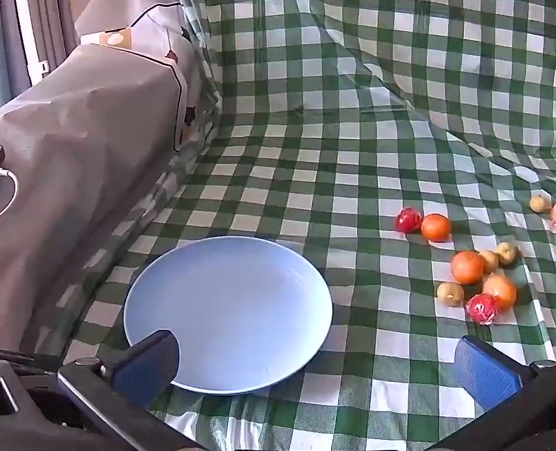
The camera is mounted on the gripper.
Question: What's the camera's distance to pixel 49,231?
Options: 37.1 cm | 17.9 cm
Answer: 37.1 cm

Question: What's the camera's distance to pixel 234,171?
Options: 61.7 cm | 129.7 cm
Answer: 61.7 cm

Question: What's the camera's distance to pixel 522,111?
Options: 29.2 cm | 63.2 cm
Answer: 63.2 cm

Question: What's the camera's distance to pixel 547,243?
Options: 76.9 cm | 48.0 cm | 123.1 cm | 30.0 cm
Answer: 48.0 cm

